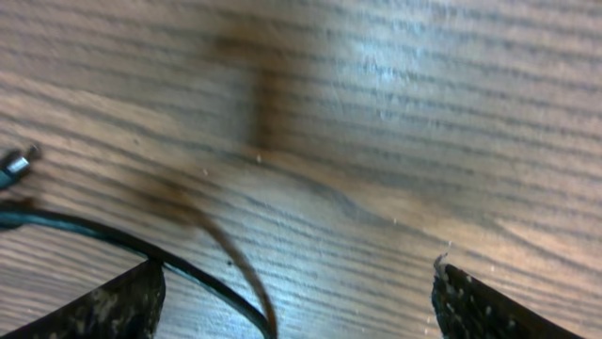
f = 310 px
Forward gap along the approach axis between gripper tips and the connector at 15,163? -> 2.2 cm
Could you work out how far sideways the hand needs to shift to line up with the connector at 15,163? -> left by 9.6 cm
